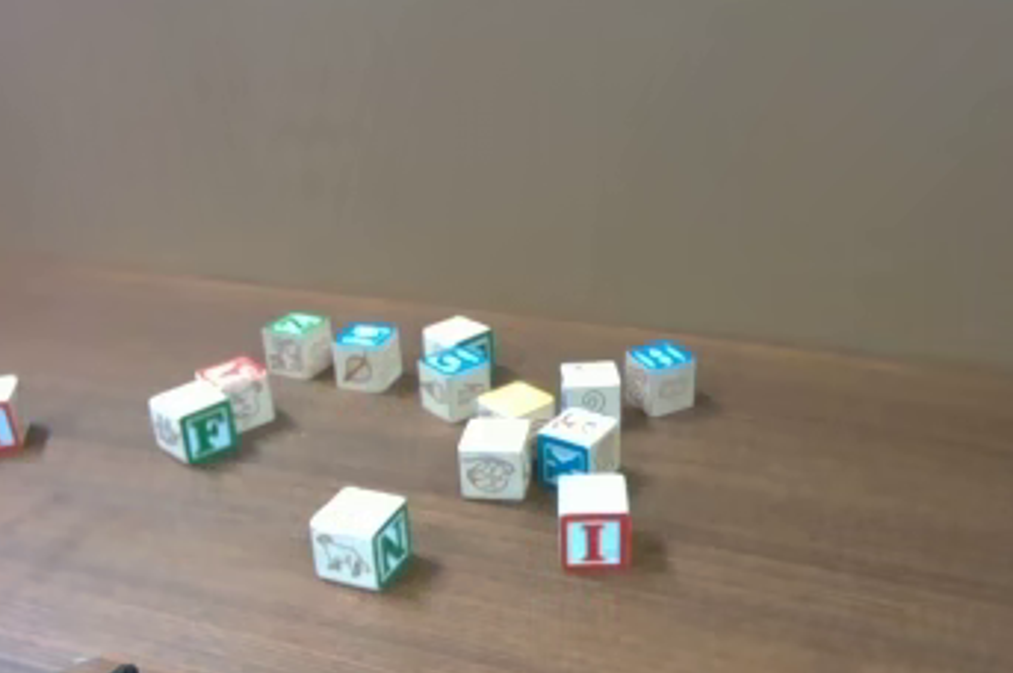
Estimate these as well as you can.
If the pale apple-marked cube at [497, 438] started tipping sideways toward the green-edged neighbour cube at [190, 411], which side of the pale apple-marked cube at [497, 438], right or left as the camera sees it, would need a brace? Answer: left
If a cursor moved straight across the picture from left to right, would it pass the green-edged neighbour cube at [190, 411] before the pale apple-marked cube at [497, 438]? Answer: yes
